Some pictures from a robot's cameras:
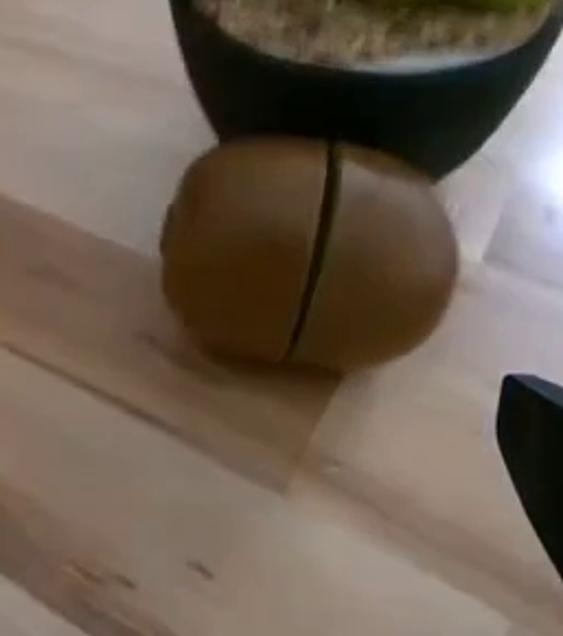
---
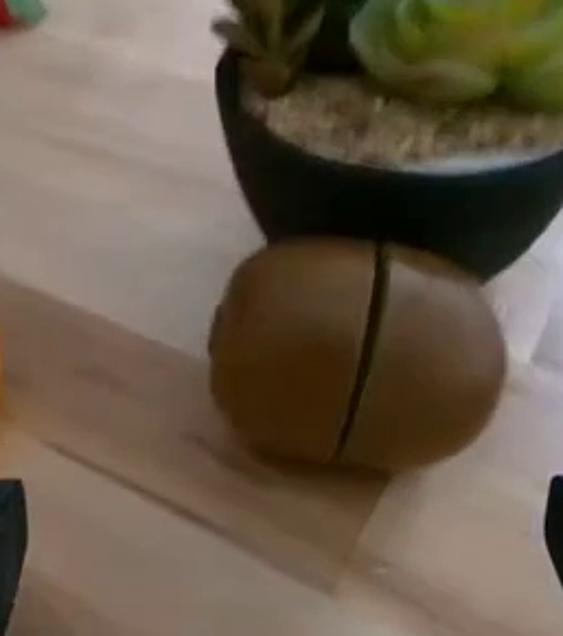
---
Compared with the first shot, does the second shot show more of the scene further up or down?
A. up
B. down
A
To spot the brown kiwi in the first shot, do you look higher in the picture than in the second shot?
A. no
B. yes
B
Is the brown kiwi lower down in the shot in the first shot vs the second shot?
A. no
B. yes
A
